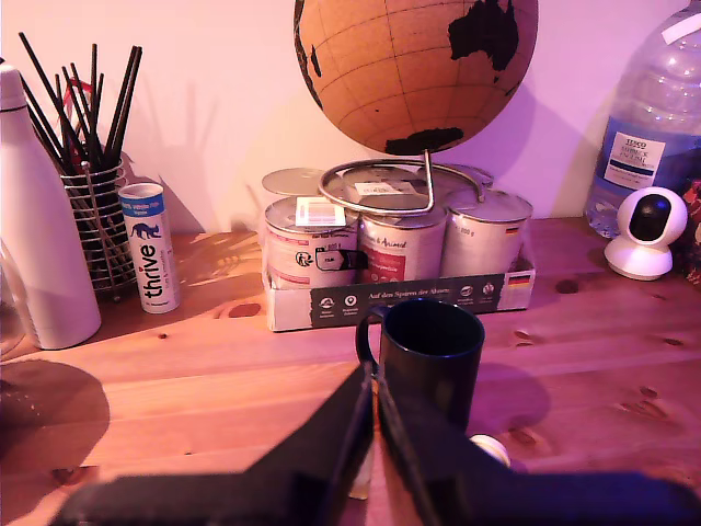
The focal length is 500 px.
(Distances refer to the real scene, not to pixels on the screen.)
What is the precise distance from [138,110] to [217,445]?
458 millimetres

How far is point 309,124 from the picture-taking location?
0.696 meters

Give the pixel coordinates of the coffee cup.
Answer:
(434, 355)

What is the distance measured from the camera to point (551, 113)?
29.67 inches

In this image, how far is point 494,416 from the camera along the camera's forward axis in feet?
1.448

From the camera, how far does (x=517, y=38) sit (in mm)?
446

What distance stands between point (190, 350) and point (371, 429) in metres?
0.425

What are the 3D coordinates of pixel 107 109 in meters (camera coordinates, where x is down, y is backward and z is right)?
(-0.200, -0.643, -0.310)

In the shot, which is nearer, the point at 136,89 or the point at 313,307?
the point at 313,307

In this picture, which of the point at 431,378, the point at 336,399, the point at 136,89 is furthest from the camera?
the point at 136,89

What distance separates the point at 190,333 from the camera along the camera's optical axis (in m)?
0.532

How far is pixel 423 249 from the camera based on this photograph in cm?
52.8

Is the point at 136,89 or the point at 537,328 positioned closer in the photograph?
the point at 537,328

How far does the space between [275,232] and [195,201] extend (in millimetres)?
275

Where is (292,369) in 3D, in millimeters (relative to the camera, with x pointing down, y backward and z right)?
(104, -487, -55)

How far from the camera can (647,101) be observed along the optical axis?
66.7 cm

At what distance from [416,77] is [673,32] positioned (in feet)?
1.364

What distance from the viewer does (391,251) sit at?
1.718 feet
